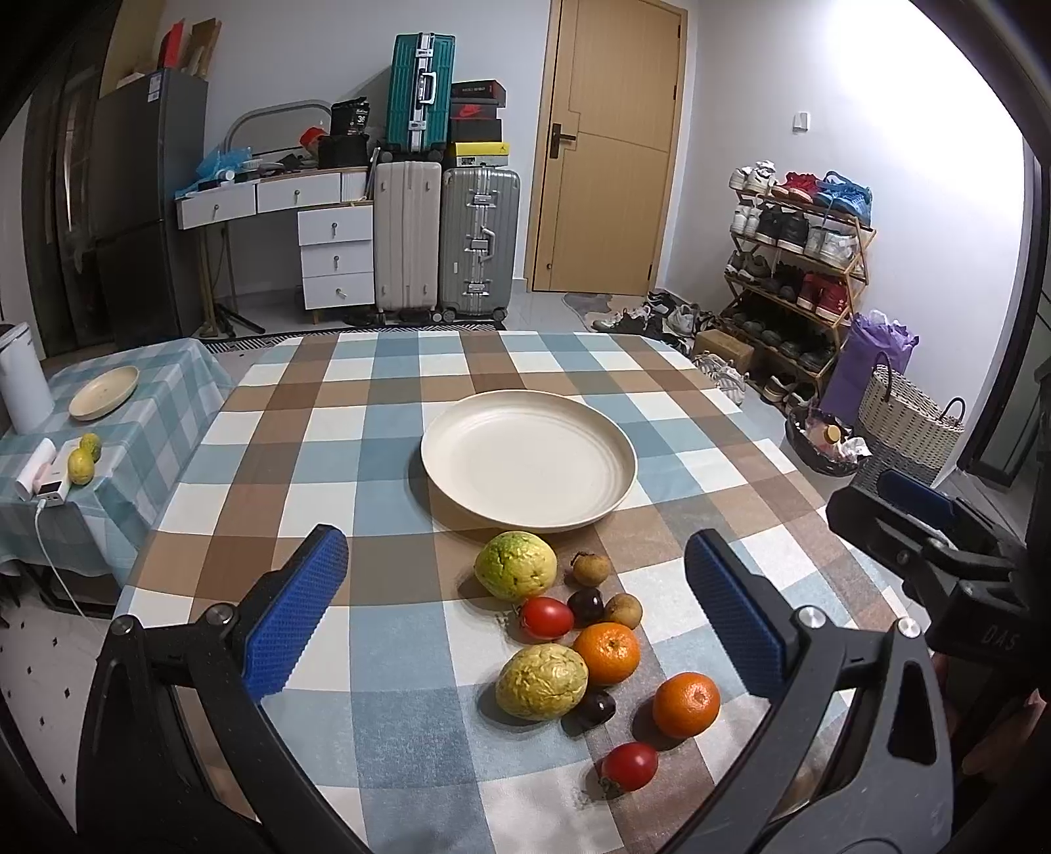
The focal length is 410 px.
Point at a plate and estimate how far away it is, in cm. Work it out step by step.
Location: (531, 460)
Opposite edges: (422, 444), (634, 476)
Apparent size = √((634 - 422)² + (476 - 444)²) = 214 px
Real size ≈ 19.6 cm
Depth = focal length × real size / apparent size = 410 × 19.6 / 214 = 37.6 cm
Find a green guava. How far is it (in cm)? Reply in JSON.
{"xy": [516, 564], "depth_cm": 23.7}
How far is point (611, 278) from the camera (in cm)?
253.6
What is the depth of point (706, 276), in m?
2.17
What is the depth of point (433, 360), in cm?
55.6
